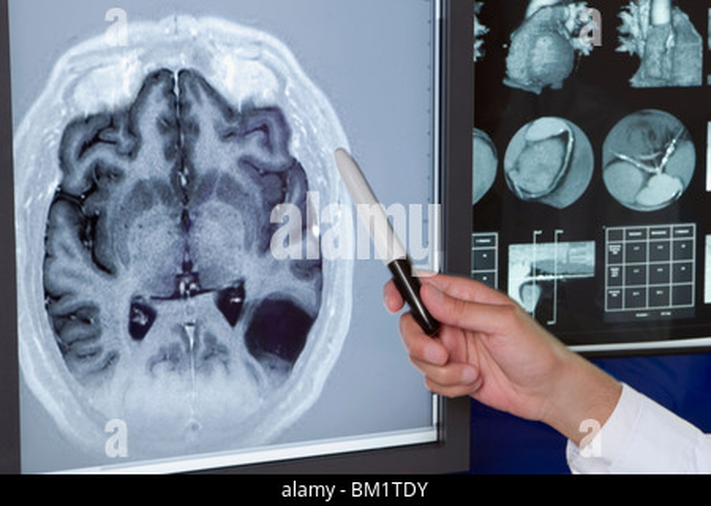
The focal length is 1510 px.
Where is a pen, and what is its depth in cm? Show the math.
Position in the image: (386, 241)
Edge pixels: (338, 149), (433, 334)
Apparent size = √((433 - 338)² + (334 - 149)²) = 208 px
True size ≈ 13.5 cm
Distance from the camera = focal length × true size / apparent size = 1510 × 13.5 / 208 = 98.0 cm
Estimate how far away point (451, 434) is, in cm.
106.7
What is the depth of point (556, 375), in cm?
102.8
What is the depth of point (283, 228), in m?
1.018
